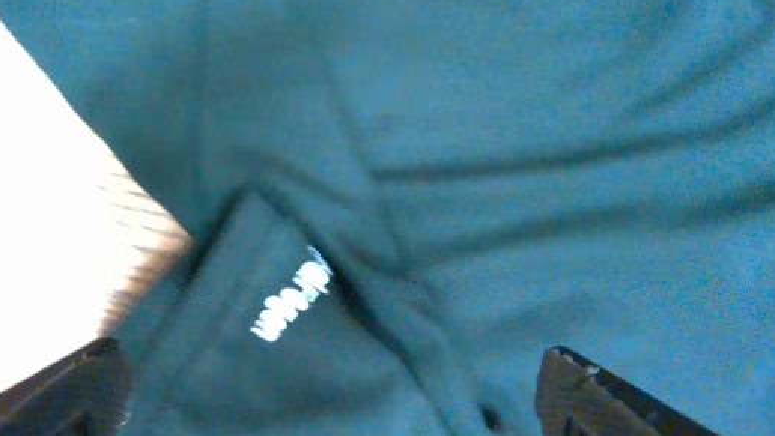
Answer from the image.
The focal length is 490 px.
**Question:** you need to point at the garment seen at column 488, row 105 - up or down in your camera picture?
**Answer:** up

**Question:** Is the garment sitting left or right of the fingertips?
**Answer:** right

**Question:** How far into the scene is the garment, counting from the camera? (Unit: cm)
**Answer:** approx. 20.7 cm

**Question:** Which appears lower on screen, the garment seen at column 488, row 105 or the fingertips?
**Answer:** the fingertips

